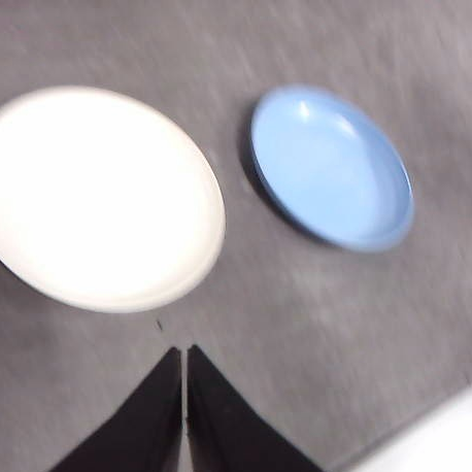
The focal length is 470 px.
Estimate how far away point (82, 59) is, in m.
0.452
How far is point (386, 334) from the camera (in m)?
0.448
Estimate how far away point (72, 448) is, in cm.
30.0
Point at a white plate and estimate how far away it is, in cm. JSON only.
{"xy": [96, 197], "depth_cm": 38.9}
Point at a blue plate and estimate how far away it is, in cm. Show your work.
Location: (332, 168)
Opposite edges: (260, 101), (399, 240)
Apparent size = sqrt((399 - 260)^2 + (240 - 101)^2) = 197 px
Real size: about 20.2 cm
Depth = focal length * real size / apparent size = 470 * 20.2 / 197 = 48.2 cm
